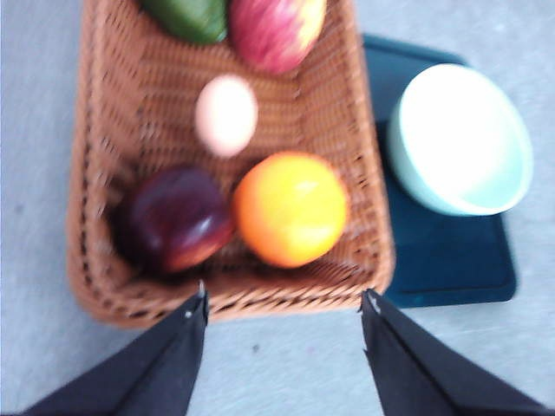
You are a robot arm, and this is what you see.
**Check whether the egg measures more than 2.5 cm from side to side.**
yes

**Which object, the green fruit or the orange, has more distance to the camera?**
It's the green fruit.

